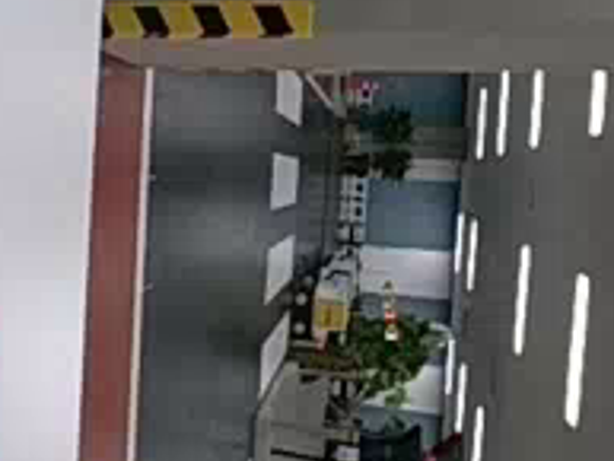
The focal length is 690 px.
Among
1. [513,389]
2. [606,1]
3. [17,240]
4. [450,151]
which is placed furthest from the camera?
[450,151]

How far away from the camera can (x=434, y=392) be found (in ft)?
43.84

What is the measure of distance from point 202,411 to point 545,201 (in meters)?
4.81

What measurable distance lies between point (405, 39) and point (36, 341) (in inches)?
72.84

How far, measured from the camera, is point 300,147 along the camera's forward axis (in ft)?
27.96

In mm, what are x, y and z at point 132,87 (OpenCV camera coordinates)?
(-732, -601, 2796)

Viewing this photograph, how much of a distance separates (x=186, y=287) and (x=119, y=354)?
1.03 meters

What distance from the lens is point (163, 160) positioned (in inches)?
130.13

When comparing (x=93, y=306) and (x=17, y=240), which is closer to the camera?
(x=17, y=240)

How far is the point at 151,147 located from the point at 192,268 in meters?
1.06

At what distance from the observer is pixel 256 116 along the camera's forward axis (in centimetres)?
556.7

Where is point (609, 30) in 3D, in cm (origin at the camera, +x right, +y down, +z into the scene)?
(78.6, -53.6, 199.3)

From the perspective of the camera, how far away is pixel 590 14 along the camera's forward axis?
6.269 ft

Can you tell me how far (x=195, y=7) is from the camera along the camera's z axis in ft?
6.63

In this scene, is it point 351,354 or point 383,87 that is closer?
point 351,354

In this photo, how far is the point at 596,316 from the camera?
19.454 feet

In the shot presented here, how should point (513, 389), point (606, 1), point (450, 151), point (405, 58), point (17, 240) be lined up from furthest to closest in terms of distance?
1. point (450, 151)
2. point (513, 389)
3. point (405, 58)
4. point (606, 1)
5. point (17, 240)

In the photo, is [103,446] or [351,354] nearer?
[103,446]

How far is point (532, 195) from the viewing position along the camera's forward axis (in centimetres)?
837.1

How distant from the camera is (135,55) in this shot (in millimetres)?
2514

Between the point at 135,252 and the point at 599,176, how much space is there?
14.432 ft

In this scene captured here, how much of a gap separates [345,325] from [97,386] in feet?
20.90

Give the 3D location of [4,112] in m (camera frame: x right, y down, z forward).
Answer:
(-0.188, -0.073, 0.402)
